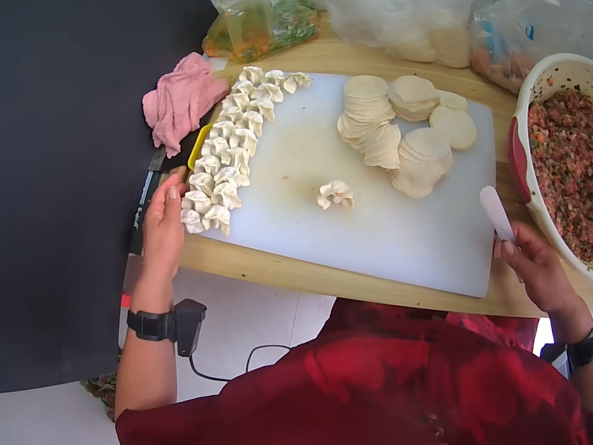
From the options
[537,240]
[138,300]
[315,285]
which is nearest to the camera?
[537,240]

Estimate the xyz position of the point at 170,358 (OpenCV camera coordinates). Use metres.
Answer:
(-0.169, 0.175, 0.300)

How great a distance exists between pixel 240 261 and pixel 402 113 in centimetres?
31.3

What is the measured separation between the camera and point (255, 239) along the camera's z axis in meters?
0.373

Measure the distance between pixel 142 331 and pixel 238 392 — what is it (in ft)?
0.474

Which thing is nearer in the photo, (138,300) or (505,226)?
(505,226)

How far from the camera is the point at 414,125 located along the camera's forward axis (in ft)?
1.137

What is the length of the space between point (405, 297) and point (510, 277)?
16.2 cm

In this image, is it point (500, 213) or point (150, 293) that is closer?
point (500, 213)

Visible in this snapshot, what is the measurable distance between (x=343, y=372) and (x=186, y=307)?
0.667 feet

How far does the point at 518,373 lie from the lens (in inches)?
5.64

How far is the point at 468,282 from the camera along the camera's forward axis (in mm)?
287

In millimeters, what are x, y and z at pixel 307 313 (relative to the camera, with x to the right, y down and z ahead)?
(41, 365, 1059)

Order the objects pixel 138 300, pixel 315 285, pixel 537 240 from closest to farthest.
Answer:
pixel 537 240, pixel 138 300, pixel 315 285

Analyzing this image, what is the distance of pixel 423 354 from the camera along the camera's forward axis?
0.625ft

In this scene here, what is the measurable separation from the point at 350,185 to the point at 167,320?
0.961 ft

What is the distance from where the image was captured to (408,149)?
0.321 metres

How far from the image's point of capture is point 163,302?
30.2cm

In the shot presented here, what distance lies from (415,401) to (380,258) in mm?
186

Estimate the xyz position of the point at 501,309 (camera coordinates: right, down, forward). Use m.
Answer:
(0.276, 0.113, 0.279)

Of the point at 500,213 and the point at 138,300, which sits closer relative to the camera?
the point at 500,213

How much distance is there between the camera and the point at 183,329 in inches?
11.76

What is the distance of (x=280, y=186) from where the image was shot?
0.375 meters
